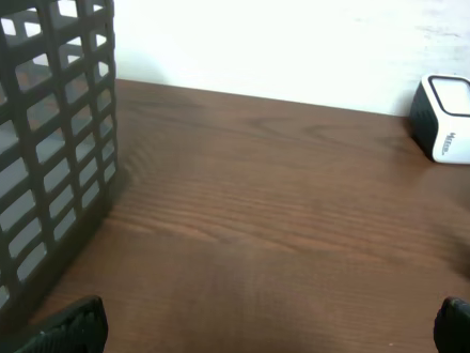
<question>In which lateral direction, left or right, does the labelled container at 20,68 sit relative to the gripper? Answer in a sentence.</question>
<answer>From the hand's current position, the labelled container at 20,68 is to the left.</answer>
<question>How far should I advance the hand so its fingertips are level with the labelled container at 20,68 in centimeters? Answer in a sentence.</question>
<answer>Only counting the approach direction, the labelled container at 20,68 is forward of the fingertip plane by 12.2 cm.</answer>
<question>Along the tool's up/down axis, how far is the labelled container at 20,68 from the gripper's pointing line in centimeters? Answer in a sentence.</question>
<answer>In tool coordinates, the vertical delta from the gripper's pointing axis to the labelled container at 20,68 is 5.1 cm up.</answer>
